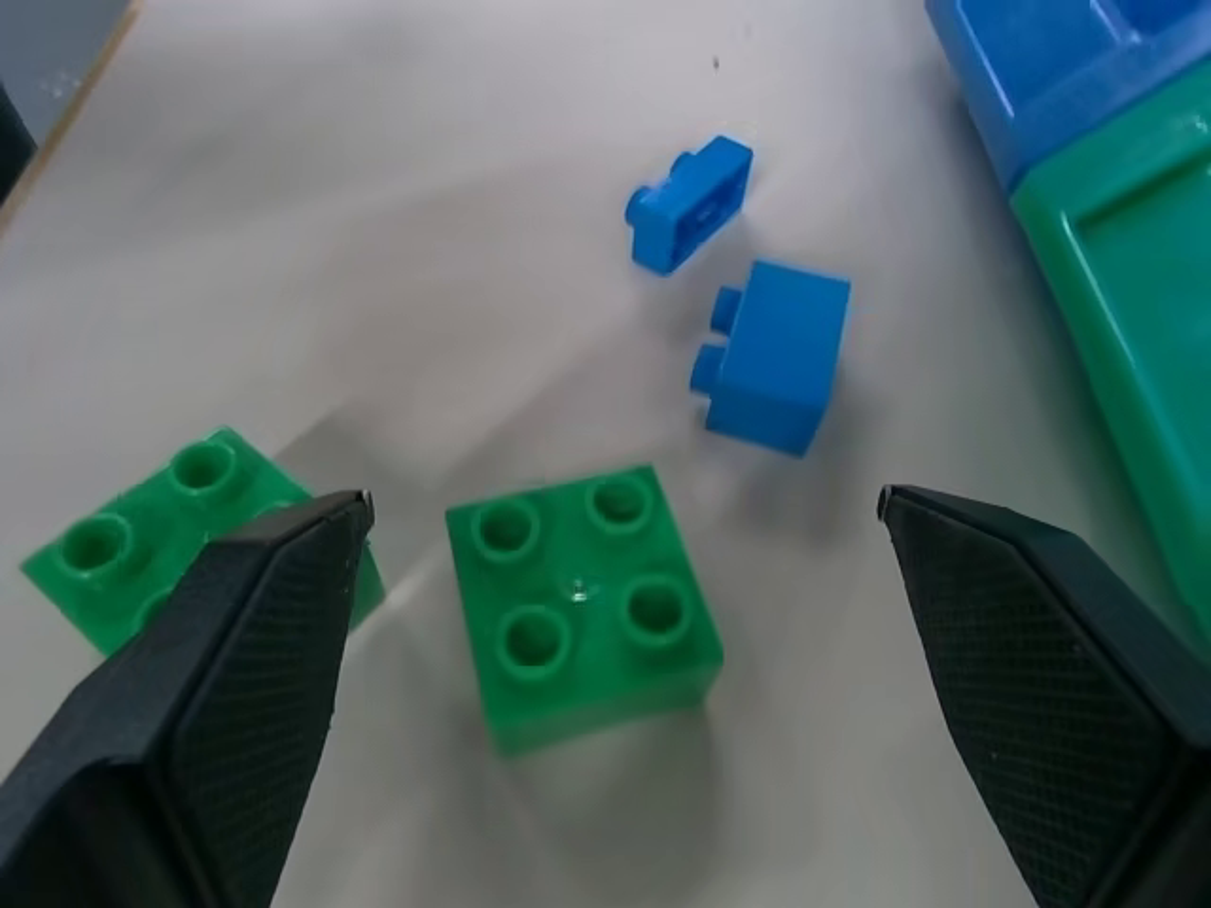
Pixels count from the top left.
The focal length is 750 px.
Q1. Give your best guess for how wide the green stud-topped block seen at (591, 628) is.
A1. Approximately 3.1 cm.

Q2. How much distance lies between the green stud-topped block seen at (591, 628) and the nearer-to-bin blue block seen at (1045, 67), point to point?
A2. Somewhere around 13.8 cm.

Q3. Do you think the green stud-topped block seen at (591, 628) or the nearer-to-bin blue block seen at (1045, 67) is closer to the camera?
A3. That would be the green stud-topped block.

